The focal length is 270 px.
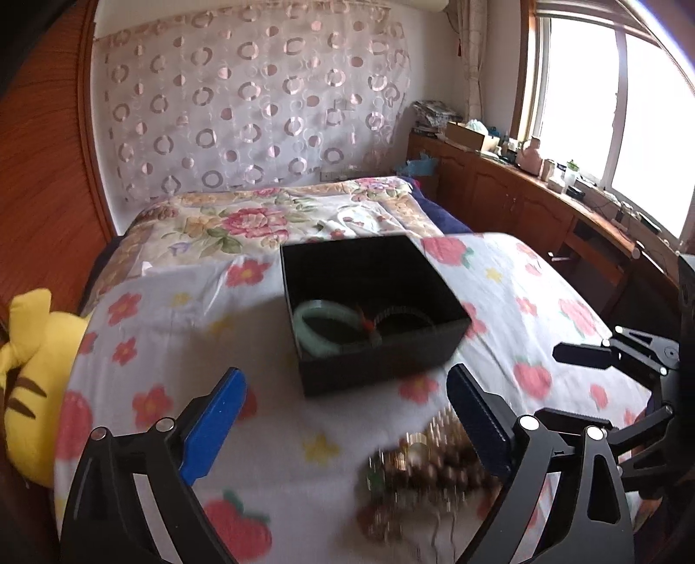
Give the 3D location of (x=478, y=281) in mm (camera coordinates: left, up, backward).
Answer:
(-165, 17, -309)

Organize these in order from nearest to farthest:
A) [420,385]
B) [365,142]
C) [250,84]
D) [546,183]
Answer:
[420,385]
[546,183]
[250,84]
[365,142]

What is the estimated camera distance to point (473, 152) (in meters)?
1.383

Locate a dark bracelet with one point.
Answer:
(402,319)

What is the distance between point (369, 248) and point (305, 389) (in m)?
0.148

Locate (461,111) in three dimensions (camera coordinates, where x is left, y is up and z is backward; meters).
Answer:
(-0.925, 1.481, -1.632)

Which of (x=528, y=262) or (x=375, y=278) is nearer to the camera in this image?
(x=375, y=278)

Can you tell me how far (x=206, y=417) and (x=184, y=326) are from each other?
0.635ft

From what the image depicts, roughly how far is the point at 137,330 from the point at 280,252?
7.12 inches

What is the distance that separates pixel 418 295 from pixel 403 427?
0.123 metres

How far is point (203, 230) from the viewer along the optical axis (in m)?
0.881

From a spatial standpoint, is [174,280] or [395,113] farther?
[395,113]

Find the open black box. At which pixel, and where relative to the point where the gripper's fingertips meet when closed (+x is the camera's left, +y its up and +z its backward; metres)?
(378, 347), offset (-0.020, 0.002, -0.032)

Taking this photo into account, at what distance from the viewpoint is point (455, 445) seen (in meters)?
0.155

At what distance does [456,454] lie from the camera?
147 mm

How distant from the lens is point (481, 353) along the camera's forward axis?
0.741 feet

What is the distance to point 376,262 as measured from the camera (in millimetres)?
269

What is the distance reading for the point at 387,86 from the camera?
1554mm

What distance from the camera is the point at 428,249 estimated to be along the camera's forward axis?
35.4 cm
